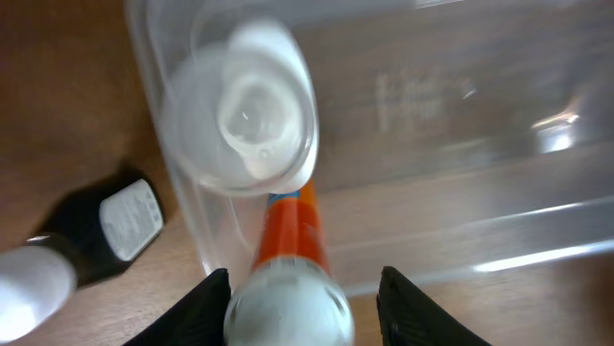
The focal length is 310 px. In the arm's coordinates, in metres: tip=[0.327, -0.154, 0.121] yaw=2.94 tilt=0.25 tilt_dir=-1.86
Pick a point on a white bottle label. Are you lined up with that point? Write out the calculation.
White bottle label: pixel (130, 212)
Where the gripper would land: (305, 284)
Gap right in the picture ~ -0.100 m
Gap up in the picture ~ -0.007 m (as if seen from straight overhead; perspective puts the point's pixel above the landing spot)
Picture right, in the arm's axes = (cos(yaw), sin(yaw)) = (cos(2.94), sin(2.94)) = (-0.980, 0.200)
Picture up, in the arm's axes = (-sin(yaw), cos(yaw)) = (-0.200, -0.980)
Move = gap right * picture right + gap up * picture up = -0.100 * (-0.980, 0.200) + (-0.007) * (-0.200, -0.980) = (0.099, -0.013) m
Target = tip + move = (0.327, -0.154) + (0.099, -0.013) = (0.426, -0.167) m
Distance to move = sqrt(0.099**2 + (-0.013)**2) = 0.100 m
Lined up (within 0.02 m)? 0.100 >= 0.02, so no
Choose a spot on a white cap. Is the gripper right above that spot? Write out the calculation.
White cap: pixel (36, 272)
Where the gripper would land: (305, 284)
Gap right in the picture ~ -0.102 m
Gap up in the picture ~ -0.010 m (as if seen from straight overhead; perspective puts the point's pixel above the landing spot)
Picture right, in the arm's axes = (cos(yaw), sin(yaw)) = (cos(2.94), sin(2.94)) = (-0.980, 0.200)
Picture up, in the arm's axes = (-sin(yaw), cos(yaw)) = (-0.200, -0.980)
Move = gap right * picture right + gap up * picture up = -0.102 * (-0.980, 0.200) + (-0.010) * (-0.200, -0.980) = (0.102, -0.011) m
Target = tip + move = (0.327, -0.154) + (0.102, -0.011) = (0.429, -0.165) m
Distance to move = sqrt(0.102**2 + (-0.011)**2) = 0.103 m
Lined up (within 0.02 m)? 0.103 >= 0.02, so no
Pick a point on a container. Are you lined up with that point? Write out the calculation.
Container: pixel (463, 174)
Where the gripper would land: (305, 284)
Gap right in the picture ~ 0.114 m
Gap up in the picture ~ 0.008 m
Picture right, in the arm's axes = (cos(yaw), sin(yaw)) = (cos(2.94), sin(2.94)) = (-0.980, 0.200)
Picture up, in the arm's axes = (-sin(yaw), cos(yaw)) = (-0.200, -0.980)
Move = gap right * picture right + gap up * picture up = 0.114 * (-0.980, 0.200) + 0.008 * (-0.200, -0.980) = (-0.113, 0.015) m
Target = tip + move = (0.327, -0.154) + (-0.113, 0.015) = (0.214, -0.139) m
Distance to move = sqrt((-0.113)**2 + 0.015**2) = 0.114 m
Lined up (within 0.02 m)? 0.114 >= 0.02, so no
